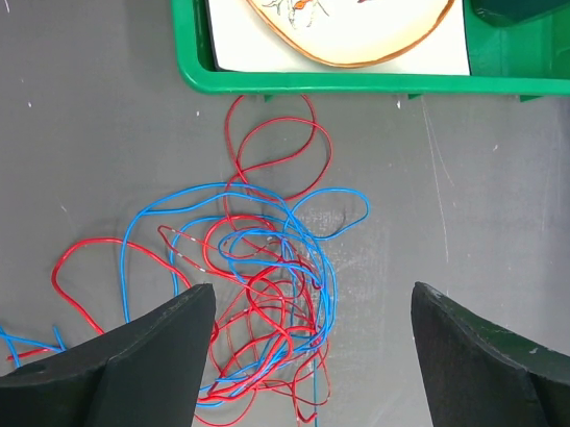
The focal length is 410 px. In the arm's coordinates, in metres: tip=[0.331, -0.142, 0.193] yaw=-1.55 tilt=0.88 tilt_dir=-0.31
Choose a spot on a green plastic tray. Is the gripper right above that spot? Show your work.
Green plastic tray: at (567, 52)
Going straight down, the gripper lands at: (230, 254)
Offset right in the image ≈ 0.312 m
Offset up in the image ≈ 0.183 m
Image right, in the arm's axes = (cos(yaw), sin(yaw)) = (cos(-1.55), sin(-1.55)) = (0.021, -1.000)
Image up, in the arm's axes = (-sin(yaw), cos(yaw)) = (1.000, 0.021)
Move = offset right × image right + offset up × image up = 0.312 × (0.021, -1.000) + 0.183 × (1.000, 0.021) = (0.190, -0.308) m
Target = tip + move = (0.331, -0.142) + (0.190, -0.308) = (0.521, -0.450) m
Length of the move = √(0.190² + (-0.308)²) = 0.362 m
Lined up (within 0.02 m)? 0.362 ≥ 0.02, so no
